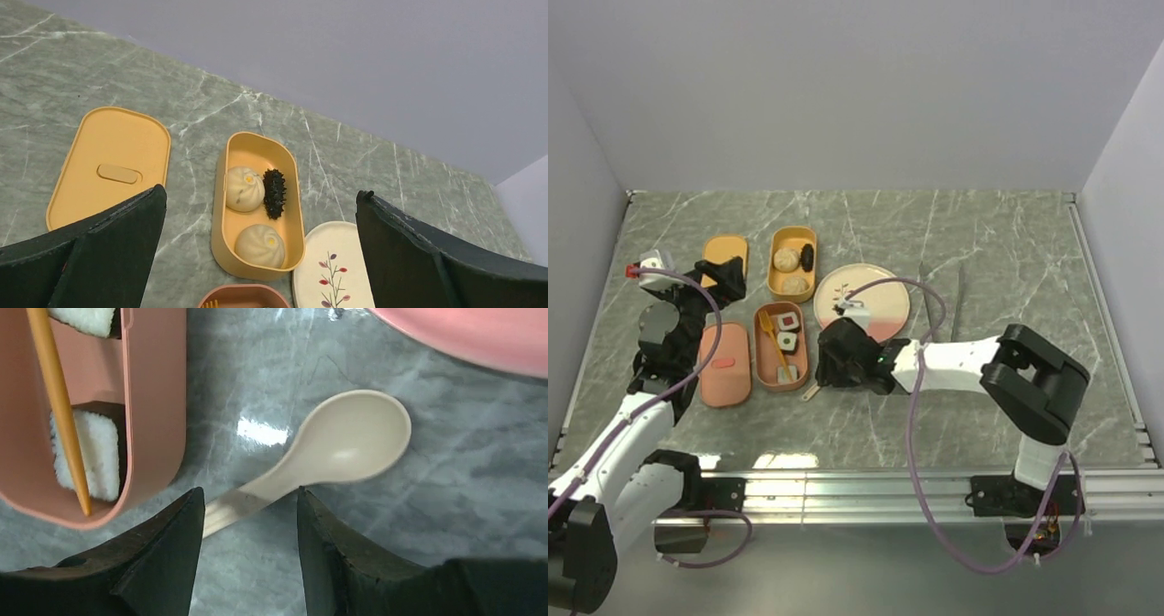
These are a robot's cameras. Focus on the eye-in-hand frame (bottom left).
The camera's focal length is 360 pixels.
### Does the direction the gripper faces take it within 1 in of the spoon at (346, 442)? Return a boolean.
False

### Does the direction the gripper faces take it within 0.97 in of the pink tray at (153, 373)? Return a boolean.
False

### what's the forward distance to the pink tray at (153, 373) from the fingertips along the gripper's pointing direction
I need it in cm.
2.9 cm

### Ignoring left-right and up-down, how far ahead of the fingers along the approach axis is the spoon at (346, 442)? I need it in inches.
0.5 in

